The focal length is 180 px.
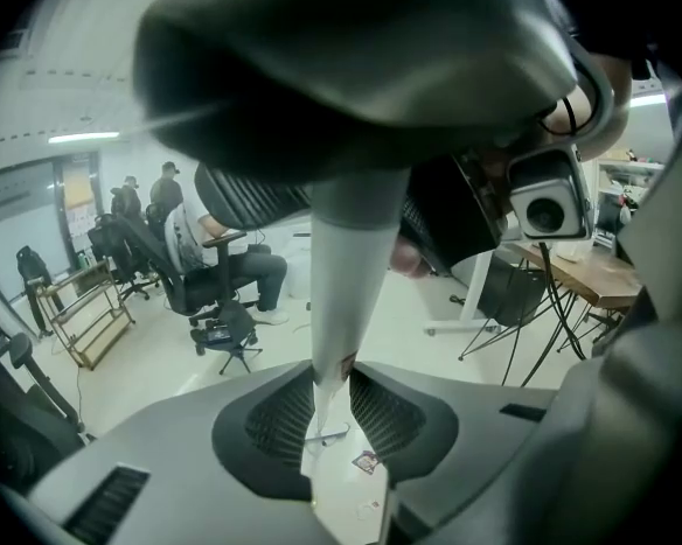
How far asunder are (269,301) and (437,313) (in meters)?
1.31

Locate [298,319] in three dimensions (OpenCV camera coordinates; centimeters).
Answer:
(-32.6, 36.2, 130.5)

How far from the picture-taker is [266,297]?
1.19 m

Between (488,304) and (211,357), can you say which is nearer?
(211,357)

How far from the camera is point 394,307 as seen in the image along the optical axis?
4.698ft

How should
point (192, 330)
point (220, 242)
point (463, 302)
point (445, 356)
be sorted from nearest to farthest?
point (192, 330), point (220, 242), point (445, 356), point (463, 302)

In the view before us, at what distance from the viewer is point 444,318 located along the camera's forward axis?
1.26 m

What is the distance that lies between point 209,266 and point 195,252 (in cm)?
11.9

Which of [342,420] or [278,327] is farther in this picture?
[278,327]

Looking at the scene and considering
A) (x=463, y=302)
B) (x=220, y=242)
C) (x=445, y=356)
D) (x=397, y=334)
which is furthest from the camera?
(x=463, y=302)

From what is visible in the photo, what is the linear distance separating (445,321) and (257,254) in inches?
53.39

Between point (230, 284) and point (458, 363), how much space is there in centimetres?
140.4

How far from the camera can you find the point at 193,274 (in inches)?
34.43

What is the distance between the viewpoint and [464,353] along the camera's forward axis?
917 mm

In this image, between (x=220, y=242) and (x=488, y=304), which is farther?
(x=488, y=304)

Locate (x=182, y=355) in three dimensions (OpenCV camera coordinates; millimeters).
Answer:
(-1045, 568, 855)

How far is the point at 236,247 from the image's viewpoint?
3.257ft

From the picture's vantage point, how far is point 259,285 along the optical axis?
1158 mm

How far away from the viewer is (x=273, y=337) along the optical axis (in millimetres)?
1119

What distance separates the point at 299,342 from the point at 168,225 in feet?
3.56

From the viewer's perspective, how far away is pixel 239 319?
0.77 m

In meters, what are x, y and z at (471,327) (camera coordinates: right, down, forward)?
(0.925, 0.391, 1.076)

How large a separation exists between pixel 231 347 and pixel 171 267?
0.53 m
